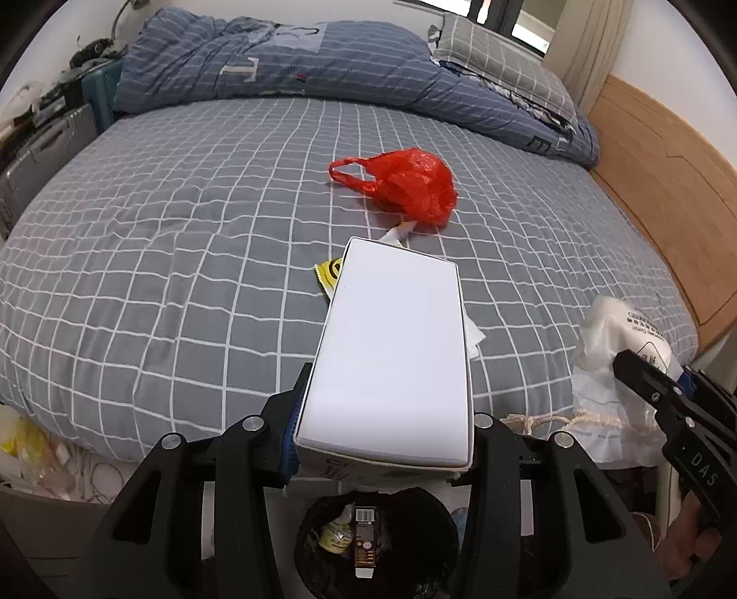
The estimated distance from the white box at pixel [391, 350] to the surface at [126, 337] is 0.279 m.
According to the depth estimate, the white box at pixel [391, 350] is 0.074 m from the camera.
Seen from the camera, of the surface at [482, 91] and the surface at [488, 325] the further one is the surface at [482, 91].
